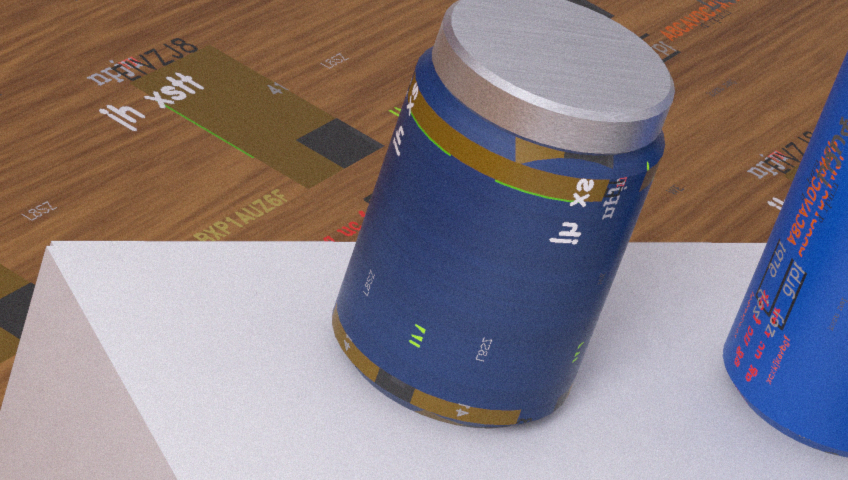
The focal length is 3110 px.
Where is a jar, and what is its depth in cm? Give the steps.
Pixel: (503, 210)
Endpoints: (381, 167), (623, 253)
Span in the image = √((623 - 381)² + (253 - 167)²) = 257 px
Actual span ≈ 7.8 cm
Depth = focal length × actual span / span in the image = 3110 × 7.8 / 257 = 94.4 cm
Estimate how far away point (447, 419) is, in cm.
95.4
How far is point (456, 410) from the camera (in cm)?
94.9
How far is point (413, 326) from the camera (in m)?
0.940
